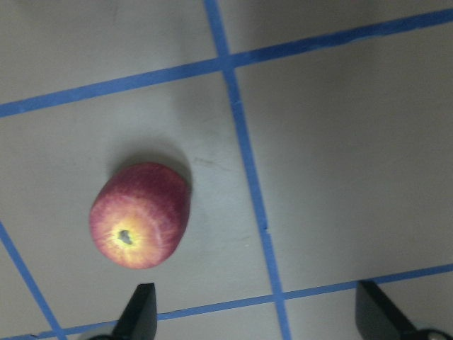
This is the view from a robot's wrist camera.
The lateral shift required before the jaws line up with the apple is 76 millimeters left.
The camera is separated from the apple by 231 millimeters.
